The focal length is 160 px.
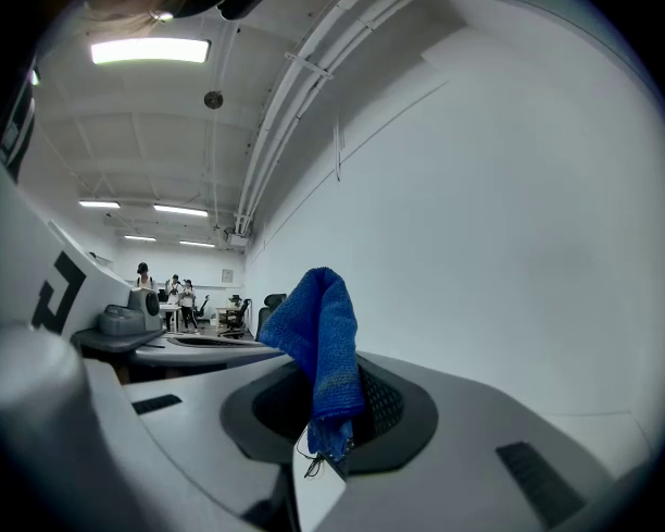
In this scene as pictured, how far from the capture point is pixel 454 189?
1.680ft

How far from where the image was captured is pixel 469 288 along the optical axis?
0.453 m

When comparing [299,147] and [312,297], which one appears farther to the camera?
[299,147]

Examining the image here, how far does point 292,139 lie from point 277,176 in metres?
0.722

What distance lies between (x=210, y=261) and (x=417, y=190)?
6.392m

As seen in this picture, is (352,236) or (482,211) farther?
(352,236)

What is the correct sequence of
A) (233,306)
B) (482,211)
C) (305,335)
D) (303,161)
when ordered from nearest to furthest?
1. (305,335)
2. (482,211)
3. (303,161)
4. (233,306)

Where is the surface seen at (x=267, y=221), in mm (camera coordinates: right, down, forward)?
(-1224, -846, 2947)

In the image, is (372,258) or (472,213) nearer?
(472,213)

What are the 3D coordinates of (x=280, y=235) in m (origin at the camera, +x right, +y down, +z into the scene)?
(-0.707, -0.417, 2.178)

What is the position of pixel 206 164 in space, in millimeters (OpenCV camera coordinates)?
(-2417, -1958, 2434)

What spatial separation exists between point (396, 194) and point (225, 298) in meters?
6.152

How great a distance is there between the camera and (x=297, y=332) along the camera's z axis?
89 millimetres

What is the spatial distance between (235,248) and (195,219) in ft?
5.777

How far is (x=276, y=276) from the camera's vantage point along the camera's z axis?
2.172 m

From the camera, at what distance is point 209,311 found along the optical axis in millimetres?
4848

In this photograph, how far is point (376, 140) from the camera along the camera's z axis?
2.867 ft

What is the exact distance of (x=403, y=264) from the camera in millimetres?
685

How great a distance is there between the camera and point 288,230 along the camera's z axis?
196.3cm

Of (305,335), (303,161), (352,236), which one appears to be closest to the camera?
(305,335)

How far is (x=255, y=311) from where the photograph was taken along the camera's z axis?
3.255 m

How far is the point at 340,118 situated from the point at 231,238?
413.6cm

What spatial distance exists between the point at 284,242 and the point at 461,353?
2023 mm
